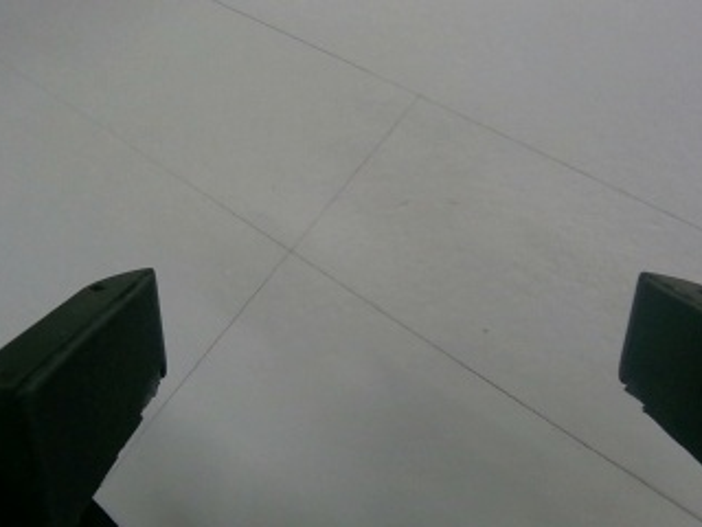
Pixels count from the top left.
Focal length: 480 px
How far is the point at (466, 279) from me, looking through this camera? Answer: Estimated at 7.0 in.
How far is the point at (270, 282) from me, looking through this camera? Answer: Estimated at 7.3 in.
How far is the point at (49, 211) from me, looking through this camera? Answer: Estimated at 8.2 in.
